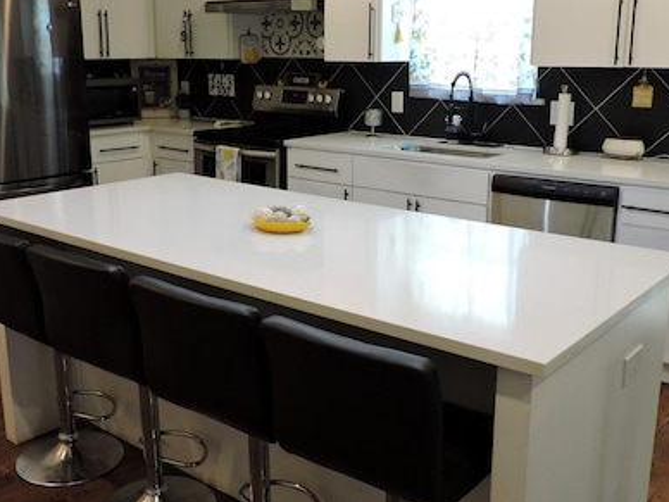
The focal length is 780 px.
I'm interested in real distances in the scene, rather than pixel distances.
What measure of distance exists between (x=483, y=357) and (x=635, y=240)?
86.4 inches

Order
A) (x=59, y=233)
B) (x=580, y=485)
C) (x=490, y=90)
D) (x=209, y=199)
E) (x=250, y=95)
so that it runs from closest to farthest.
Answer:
1. (x=580, y=485)
2. (x=59, y=233)
3. (x=209, y=199)
4. (x=490, y=90)
5. (x=250, y=95)

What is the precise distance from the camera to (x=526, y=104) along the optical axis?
14.0ft

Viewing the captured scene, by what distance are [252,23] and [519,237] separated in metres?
3.56

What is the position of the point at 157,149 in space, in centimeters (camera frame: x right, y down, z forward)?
(-125, -72, 549)

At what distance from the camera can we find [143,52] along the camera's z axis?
5.57 m

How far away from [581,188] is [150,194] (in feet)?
6.19

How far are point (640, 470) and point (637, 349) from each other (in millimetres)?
437

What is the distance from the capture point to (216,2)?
4901 millimetres

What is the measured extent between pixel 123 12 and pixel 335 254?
392cm

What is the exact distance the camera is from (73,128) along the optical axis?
4679mm

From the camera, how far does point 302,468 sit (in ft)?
7.67

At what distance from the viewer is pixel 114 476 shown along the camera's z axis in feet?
8.96

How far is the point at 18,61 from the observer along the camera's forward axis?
4298 mm

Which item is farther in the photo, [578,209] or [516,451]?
[578,209]

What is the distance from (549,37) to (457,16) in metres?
0.82

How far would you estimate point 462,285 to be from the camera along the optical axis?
1.89 meters

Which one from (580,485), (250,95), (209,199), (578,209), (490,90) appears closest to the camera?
(580,485)

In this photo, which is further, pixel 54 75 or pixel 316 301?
pixel 54 75

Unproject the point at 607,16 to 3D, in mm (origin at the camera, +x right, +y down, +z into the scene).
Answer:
(1247, -1072, 3579)

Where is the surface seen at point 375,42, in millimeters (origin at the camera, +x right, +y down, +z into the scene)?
(228, -1181, 4412)

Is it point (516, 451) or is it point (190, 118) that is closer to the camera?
point (516, 451)

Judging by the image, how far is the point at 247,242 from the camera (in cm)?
229
